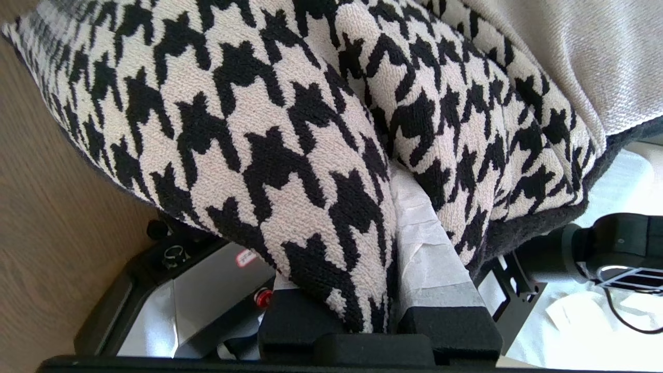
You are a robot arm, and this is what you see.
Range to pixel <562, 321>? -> 101.6 cm
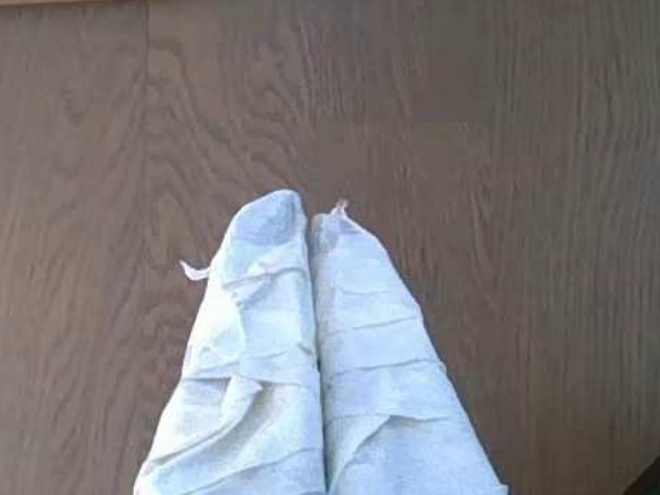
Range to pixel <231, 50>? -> 71.9 cm
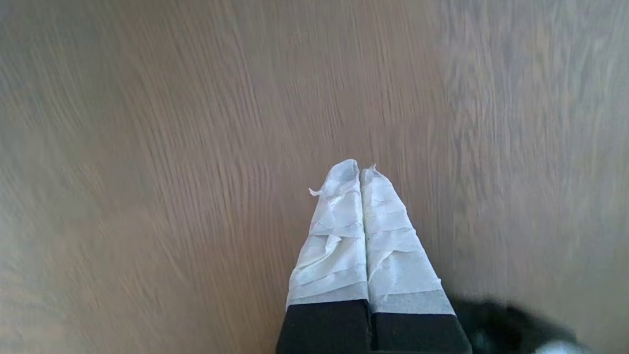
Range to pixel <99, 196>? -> 38.2 cm
